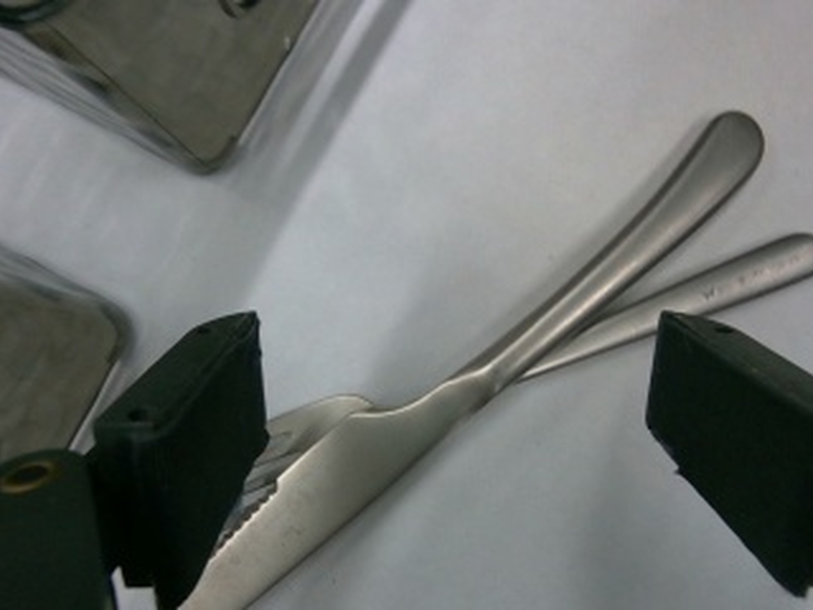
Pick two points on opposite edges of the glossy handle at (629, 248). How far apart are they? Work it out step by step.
Real size ≈ 10.9 cm
Endpoints: (486, 389), (756, 124)
Apparent size = √((756 − 486)² + (389 − 124)²) = 378 px
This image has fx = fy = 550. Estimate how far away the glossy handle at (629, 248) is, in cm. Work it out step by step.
Depth = focal length × real size / apparent size = 550 × 10.9 / 378 = 15.9 cm
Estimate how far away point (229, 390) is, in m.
0.083
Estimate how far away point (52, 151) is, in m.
0.167
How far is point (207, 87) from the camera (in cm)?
13.6
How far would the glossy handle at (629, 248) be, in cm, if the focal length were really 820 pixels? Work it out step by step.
Depth = focal length × real size / apparent size = 820 × 10.9 / 378 = 23.6 cm
